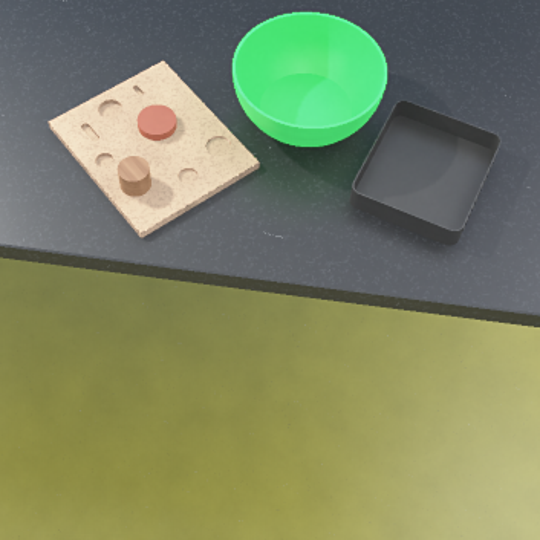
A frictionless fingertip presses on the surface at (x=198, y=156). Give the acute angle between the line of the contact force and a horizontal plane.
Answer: 89 degrees
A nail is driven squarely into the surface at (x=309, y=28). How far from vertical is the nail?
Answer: 78 degrees
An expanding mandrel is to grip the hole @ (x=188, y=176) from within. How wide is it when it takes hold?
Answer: 2.3 cm
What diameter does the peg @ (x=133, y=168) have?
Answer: 3.6 cm
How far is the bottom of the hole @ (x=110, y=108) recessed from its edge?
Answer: 0.7 cm
